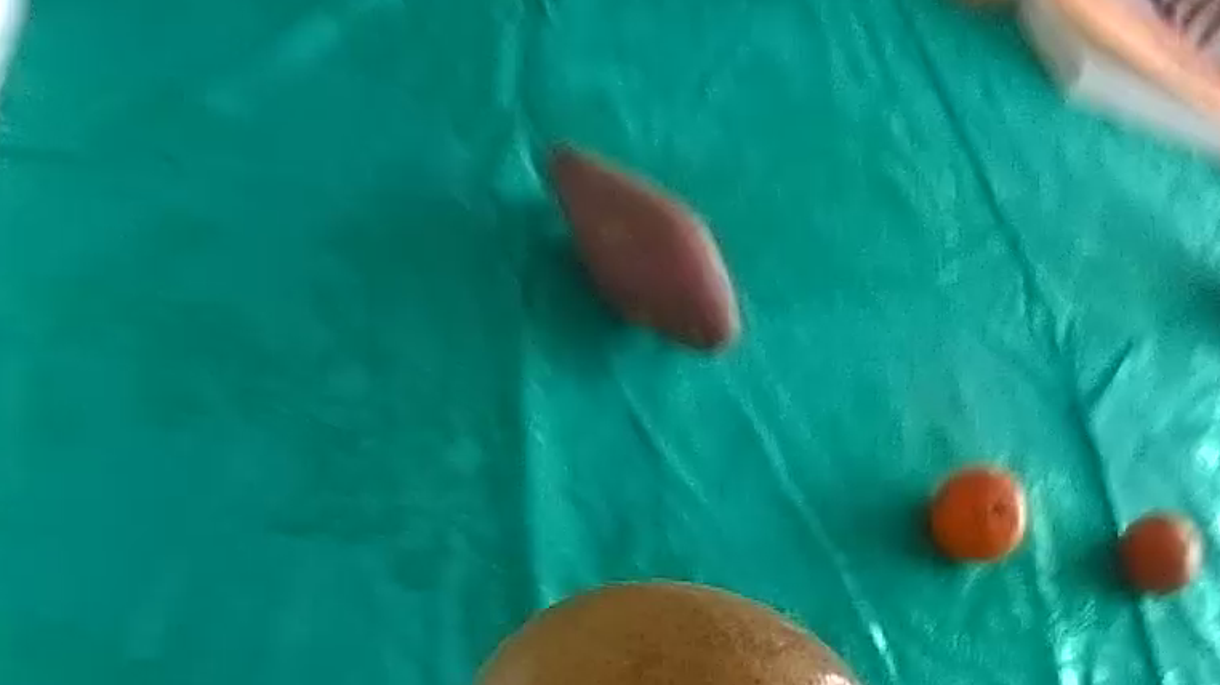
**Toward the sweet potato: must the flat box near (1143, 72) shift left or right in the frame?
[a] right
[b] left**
b

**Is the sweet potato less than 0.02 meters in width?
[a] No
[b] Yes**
a

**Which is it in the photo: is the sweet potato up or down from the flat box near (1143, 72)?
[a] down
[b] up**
a

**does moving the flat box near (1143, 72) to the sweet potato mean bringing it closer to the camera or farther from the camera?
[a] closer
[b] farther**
a

